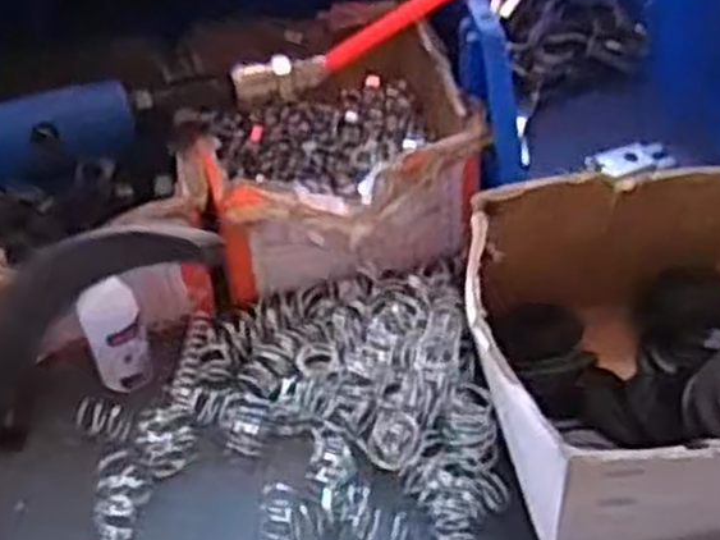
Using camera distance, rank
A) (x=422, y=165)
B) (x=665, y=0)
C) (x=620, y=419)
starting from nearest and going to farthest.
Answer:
(x=620, y=419)
(x=422, y=165)
(x=665, y=0)

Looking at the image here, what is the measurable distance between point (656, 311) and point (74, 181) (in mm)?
299

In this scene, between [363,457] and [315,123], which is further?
[315,123]

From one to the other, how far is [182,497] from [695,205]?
0.847ft

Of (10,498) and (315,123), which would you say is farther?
(315,123)

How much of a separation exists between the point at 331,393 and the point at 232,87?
0.15m

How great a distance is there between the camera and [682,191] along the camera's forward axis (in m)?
0.46

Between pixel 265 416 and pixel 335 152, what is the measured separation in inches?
6.93

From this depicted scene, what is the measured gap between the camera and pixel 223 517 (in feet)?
1.41

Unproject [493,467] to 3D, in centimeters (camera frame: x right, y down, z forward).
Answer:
(5.5, 8.1, 42.4)

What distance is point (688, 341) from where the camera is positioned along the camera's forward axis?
17.18 inches

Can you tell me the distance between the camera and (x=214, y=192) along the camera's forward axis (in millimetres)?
469

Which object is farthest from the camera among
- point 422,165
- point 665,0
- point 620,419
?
point 665,0

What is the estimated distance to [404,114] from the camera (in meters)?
0.58

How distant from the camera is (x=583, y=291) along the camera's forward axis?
496 mm

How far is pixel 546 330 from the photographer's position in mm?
458

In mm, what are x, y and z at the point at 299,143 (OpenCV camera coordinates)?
(-34, -71, 577)

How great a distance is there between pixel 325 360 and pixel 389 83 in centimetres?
19.8

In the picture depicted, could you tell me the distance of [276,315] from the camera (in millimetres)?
488

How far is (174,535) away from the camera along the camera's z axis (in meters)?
0.42

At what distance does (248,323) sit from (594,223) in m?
0.17

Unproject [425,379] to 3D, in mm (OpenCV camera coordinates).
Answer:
(28, 47, 447)

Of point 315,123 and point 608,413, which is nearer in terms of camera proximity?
point 608,413
